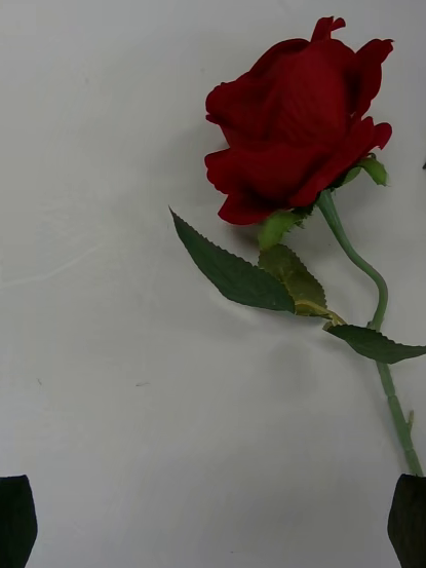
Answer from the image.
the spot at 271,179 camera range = 16.4 centimetres
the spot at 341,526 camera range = 22.4 centimetres
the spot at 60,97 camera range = 21.0 centimetres
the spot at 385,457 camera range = 22.5 centimetres
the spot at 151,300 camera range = 21.5 centimetres
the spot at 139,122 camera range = 21.3 centimetres
